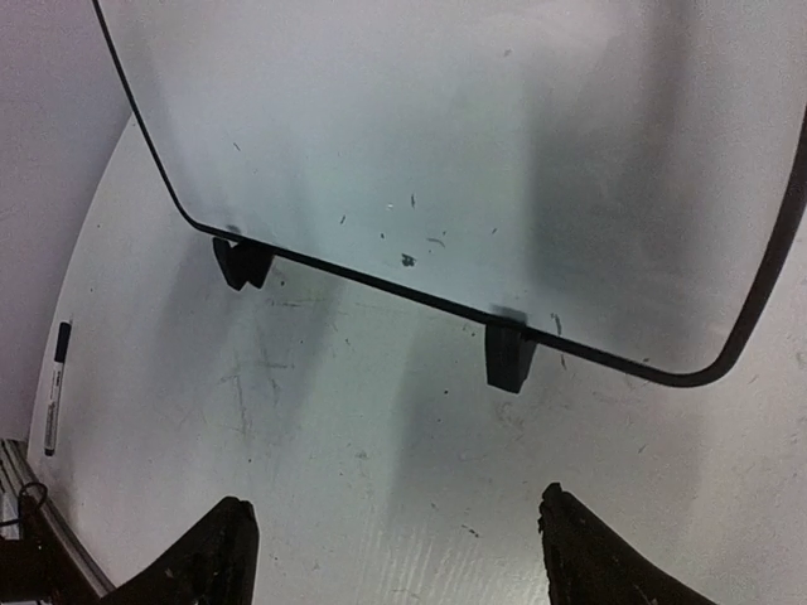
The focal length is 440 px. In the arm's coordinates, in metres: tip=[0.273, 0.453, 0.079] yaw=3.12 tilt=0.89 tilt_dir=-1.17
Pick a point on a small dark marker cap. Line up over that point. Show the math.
Small dark marker cap: pixel (63, 339)
Going straight down, the gripper lands at: (489, 488)
Gap right in the picture ≈ -0.427 m
Gap up in the picture ≈ 0.101 m
Picture right, in the arm's axes = (cos(yaw), sin(yaw)) = (cos(3.12), sin(3.12)) = (-1.000, 0.022)
Picture up, in the arm's axes = (-sin(yaw), cos(yaw)) = (-0.022, -1.000)
Move = gap right · picture right + gap up · picture up = -0.427 · (-1.000, 0.022) + 0.101 · (-0.022, -1.000) = (0.425, -0.110) m
Goal = tip + move = (0.273, 0.453) + (0.425, -0.110) = (0.698, 0.343) m
Length of the move = √(0.425² + (-0.110)²) = 0.439 m
Lined up before the move (within 0.02 m)? 0.439 ≥ 0.02, so no
